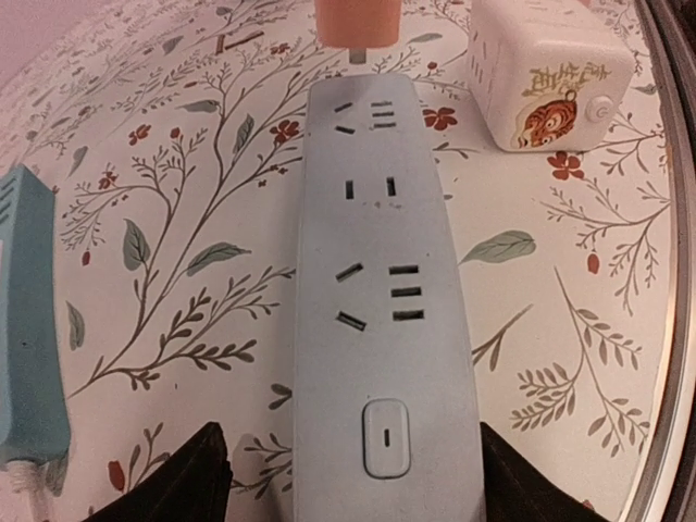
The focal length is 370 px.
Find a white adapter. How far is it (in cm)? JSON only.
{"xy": [387, 448], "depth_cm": 7.3}
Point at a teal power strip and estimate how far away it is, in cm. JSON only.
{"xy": [41, 423], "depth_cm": 9.6}
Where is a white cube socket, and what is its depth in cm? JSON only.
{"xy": [549, 71], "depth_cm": 10.7}
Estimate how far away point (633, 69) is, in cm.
10.1
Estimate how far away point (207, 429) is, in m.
0.087
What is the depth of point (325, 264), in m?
0.098
